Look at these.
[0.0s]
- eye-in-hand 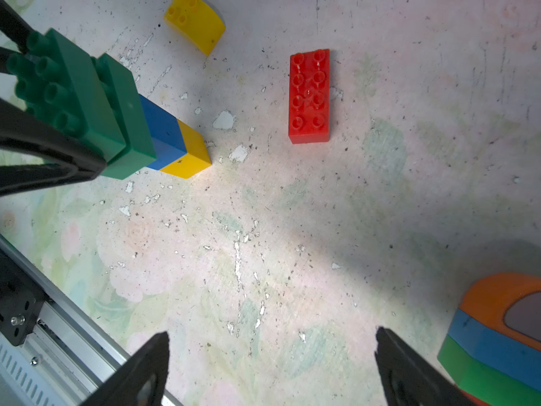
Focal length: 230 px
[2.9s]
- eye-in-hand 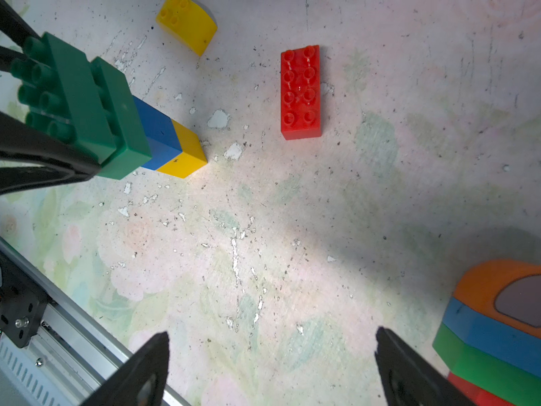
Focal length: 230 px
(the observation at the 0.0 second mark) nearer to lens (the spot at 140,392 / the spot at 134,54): the spot at 140,392
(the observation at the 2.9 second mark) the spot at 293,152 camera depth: 0.21 meters
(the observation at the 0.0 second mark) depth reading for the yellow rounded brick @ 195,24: 0.22 meters
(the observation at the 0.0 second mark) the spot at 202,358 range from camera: 0.21 meters
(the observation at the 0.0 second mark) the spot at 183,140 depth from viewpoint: 0.19 meters
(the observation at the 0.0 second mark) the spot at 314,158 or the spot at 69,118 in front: the spot at 69,118
